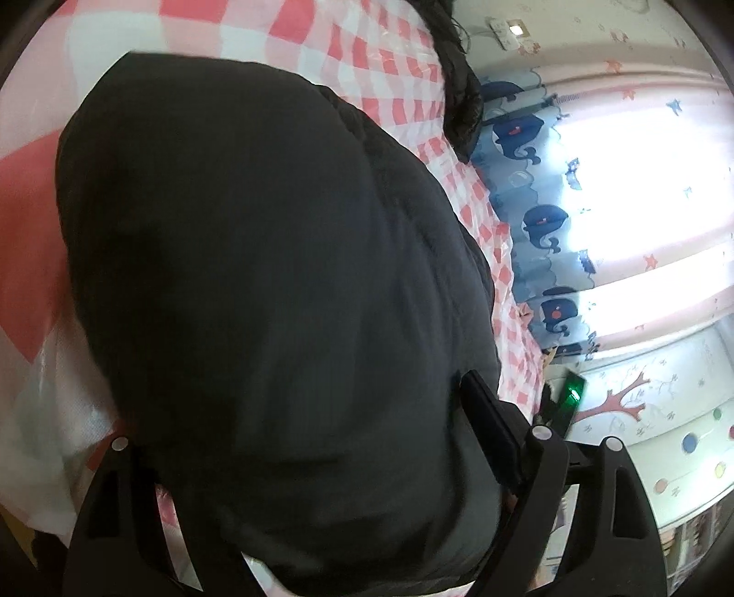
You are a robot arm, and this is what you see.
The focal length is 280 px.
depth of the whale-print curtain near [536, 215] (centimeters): 105.8
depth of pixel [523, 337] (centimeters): 129.6
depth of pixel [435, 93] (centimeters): 58.2
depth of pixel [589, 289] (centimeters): 115.0
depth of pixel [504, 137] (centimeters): 89.4
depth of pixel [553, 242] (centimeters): 110.5
